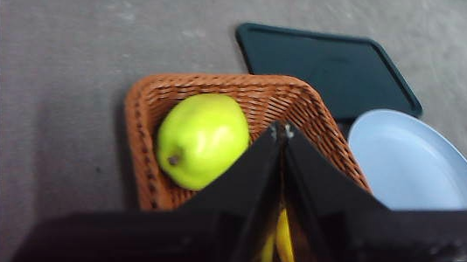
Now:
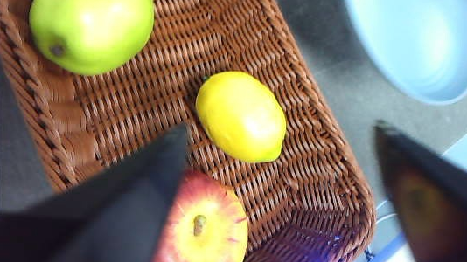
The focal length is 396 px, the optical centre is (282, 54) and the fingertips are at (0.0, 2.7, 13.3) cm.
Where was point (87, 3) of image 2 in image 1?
[202, 123]
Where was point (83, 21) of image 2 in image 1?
[198, 136]
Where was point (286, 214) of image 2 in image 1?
out of view
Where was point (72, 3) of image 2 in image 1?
[192, 122]
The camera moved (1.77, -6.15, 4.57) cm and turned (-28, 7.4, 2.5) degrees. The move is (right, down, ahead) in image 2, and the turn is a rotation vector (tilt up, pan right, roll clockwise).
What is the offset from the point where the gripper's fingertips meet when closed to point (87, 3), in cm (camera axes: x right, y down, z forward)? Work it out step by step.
Same point in image 1: (202, 123)
Lens distortion: small
Without the rotation = (202, 123) rotated by (28, -7.4, -2.5) degrees = (141, -72)
Disparity in y = -72 - 3 = -75 px
Pixels from centre = -72 - 54 = -126 px
Depth = (focal length · move down - pixels from centre · move ahead) / disparity = (396 · (-6.15) - (-126) · 4.57) / (-75) = (-2435.4 - (-575.82)) / (-75) = -1859.58 / (-75) = 24.8 cm
Right of the camera = (x - centre x) · depth / focal length = (87 - 282) · 24.8 / 396 = -12.2 cm
Down from the camera = (y - centre y) · depth / focal length = (3 - 54) · 24.8 / 396 = -3.2 cm
Offset = (right, down, depth) - fingertips = (-12.2, -3.2, 24.8) - (0.0, 2.7, 13.3) = (-12.2, -5.9, 11.5) cm
Between the fingers? no
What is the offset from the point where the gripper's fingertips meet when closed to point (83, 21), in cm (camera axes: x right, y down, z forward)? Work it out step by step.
Same point in image 1: (198, 136)
Lens distortion: small
Without the rotation = (198, 136) rotated by (28, -7.4, -2.5) degrees = (139, -58)
Disparity in y = -58 - 21 = -79 px
Pixels from centre = -58 - 54 = -112 px
Depth = (focal length · move down - pixels from centre · move ahead) / disparity = (396 · (-6.15) - (-112) · 4.57) / (-79) = (-2435.4 - (-511.84)) / (-79) = -1923.56 / (-79) = 24.3 cm
Right of the camera ≈ -12.1 cm
Down from the camera ≈ -2.0 cm
Offset = (right, down, depth) - fingertips = (-12.1, -2.0, 24.3) - (0.0, 2.7, 13.3) = (-12.1, -4.7, 11.0) cm
Between the fingers? no
